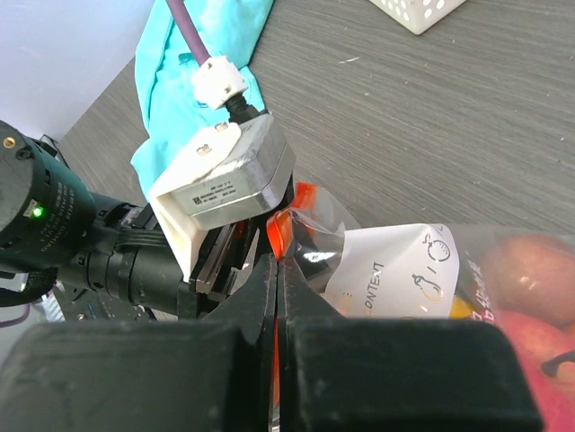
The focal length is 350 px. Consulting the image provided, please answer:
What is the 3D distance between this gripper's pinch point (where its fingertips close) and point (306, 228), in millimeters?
19

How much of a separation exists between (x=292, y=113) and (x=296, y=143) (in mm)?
45

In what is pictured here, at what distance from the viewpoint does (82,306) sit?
17.77 inches

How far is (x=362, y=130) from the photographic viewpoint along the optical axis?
373 millimetres

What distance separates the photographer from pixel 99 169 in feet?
1.853

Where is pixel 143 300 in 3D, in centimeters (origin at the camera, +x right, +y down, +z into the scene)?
(-7.7, 4.4, 19.3)

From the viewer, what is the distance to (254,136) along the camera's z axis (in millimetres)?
133

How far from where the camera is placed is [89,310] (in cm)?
44.4

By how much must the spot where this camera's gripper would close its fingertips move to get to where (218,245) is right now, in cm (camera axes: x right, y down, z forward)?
(-3.0, -0.5, 2.6)

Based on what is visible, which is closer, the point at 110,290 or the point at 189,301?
the point at 189,301

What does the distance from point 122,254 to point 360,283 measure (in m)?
0.125

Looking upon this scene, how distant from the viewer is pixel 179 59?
1.727 feet

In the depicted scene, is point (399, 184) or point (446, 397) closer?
point (446, 397)

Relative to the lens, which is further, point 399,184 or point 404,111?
point 404,111

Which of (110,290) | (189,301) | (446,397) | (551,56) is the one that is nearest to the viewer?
(446,397)

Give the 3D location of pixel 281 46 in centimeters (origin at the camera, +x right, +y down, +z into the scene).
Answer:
(-0.1, -23.9, 48.4)

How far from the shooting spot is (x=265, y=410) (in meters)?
0.069

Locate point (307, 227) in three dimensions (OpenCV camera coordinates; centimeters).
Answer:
(1.1, 0.3, 15.1)

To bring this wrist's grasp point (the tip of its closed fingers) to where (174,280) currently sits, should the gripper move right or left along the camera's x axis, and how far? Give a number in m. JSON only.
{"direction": "left", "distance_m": 0.054}

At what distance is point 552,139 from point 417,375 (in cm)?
34.2

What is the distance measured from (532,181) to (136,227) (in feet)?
0.981

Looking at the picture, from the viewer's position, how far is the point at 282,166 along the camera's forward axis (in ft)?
0.465

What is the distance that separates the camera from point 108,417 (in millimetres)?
29

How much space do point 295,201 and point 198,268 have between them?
5.5 cm

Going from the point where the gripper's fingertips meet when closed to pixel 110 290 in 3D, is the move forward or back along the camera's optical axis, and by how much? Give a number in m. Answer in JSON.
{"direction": "forward", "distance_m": 0.044}

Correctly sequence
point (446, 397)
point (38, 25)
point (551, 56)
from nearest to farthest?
point (446, 397), point (551, 56), point (38, 25)

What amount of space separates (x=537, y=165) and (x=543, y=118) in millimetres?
46
